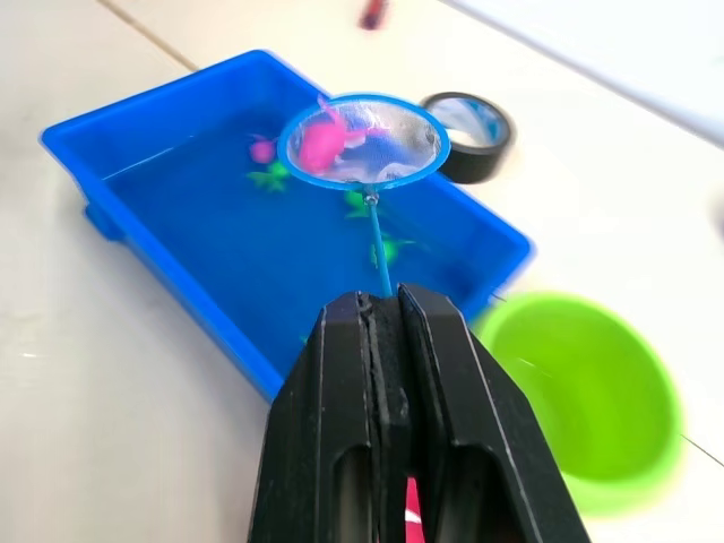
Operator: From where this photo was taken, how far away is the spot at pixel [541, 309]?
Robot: 248 mm.
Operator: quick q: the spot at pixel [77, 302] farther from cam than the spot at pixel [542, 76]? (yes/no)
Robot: No.
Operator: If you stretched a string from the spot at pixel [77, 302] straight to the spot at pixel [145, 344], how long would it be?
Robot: 58 mm.
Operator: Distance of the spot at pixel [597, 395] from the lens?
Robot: 255 mm.
